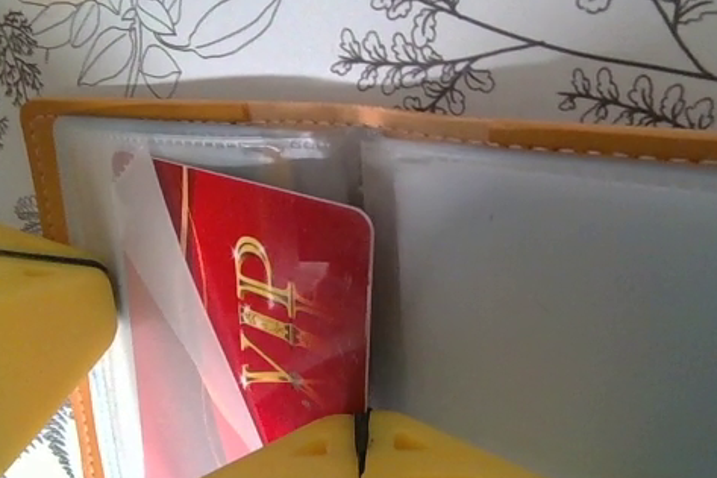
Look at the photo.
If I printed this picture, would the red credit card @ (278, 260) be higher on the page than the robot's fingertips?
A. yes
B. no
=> A. yes
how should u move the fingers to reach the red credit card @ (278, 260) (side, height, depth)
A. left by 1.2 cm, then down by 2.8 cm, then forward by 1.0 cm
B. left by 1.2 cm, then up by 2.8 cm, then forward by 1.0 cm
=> B. left by 1.2 cm, then up by 2.8 cm, then forward by 1.0 cm
